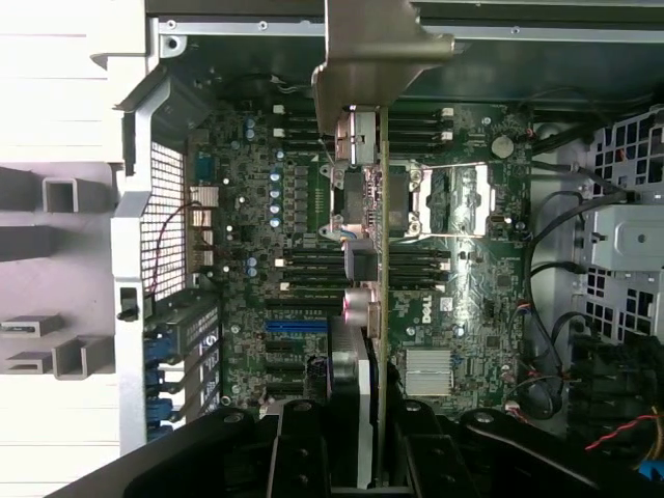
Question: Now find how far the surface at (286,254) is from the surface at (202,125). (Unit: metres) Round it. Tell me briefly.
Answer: The surface at (202,125) and the surface at (286,254) sit about 0.14 metres from each other.

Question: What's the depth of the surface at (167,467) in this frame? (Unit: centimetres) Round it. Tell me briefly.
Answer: The distance from the camera to the surface at (167,467) is 8 centimetres.

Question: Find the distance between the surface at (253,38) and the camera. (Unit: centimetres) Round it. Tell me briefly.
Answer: Measured from the camera, the surface at (253,38) is 23 centimetres away.

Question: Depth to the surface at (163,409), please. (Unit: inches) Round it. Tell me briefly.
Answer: The distance between the lens and the surface at (163,409) is 11 inches.

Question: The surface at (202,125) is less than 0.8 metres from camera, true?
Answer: yep

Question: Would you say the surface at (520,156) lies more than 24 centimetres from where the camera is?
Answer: yep

